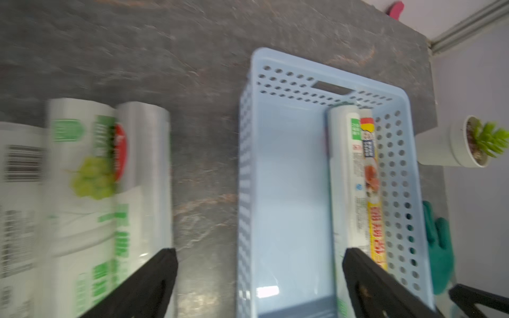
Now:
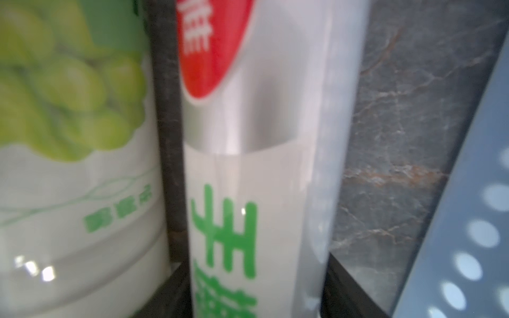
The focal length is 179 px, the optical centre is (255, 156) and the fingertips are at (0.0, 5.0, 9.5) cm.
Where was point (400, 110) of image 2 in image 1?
[215, 175]
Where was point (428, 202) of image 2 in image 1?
[236, 207]
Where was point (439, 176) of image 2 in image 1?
[236, 196]
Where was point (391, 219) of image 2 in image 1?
[224, 217]
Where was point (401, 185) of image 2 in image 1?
[223, 202]
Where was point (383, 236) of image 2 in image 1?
[222, 226]
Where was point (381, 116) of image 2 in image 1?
[208, 178]
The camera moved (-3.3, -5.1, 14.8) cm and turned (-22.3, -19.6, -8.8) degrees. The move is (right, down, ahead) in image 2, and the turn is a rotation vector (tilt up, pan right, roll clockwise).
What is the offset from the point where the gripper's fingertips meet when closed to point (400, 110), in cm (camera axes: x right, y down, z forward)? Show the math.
Match in image 1: (215, 175)
Lens distortion: small
Corrected for the turn = (215, 175) rotated by (22.3, 19.6, 8.8) degrees = (280, 102)
Parallax in x = 280 - 400 = -120 px
Pixels from centre = 280 - 255 = 25 px
Depth = (focal length · move right - pixels from centre · move ahead) / parallax = (179 · (-3.3) - 25 · 14.8) / (-120) = (-590.7 - 370) / (-120) = -960.7 / (-120) = 8.0 cm
Right of the camera ≈ 6.5 cm
Down from the camera ≈ -1.9 cm
Offset = (right, down, depth) - fingertips = (6.5, -1.9, 8.0) - (0.0, 5.0, 9.5) = (6.5, -6.9, -1.5) cm
Between the fingers? no
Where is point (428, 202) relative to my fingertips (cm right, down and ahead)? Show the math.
Match in image 1: (236, 207)
Lens distortion: small
Corrected for the turn = (236, 207) rotated by (22.3, 19.6, 8.8) degrees = (296, 137)
Parallax in x = 296 - 428 = -132 px
Pixels from centre = 296 - 255 = 41 px
Depth = (focal length · move right - pixels from centre · move ahead) / parallax = (179 · (-3.3) - 41 · 14.8) / (-132) = (-590.7 - 606.8) / (-132) = -1197.5 / (-132) = 9.1 cm
Right of the camera = (x - centre x) · depth / focal length = (428 - 255) · 9.1 / 179 = 8.8 cm
Down from the camera = (y - centre y) · depth / focal length = (202 - 156) · 9.1 / 179 = 2.3 cm
Offset = (right, down, depth) - fingertips = (8.8, 2.3, 9.1) - (0.0, 5.0, 9.5) = (8.8, -2.7, -0.4) cm
Between the fingers? no
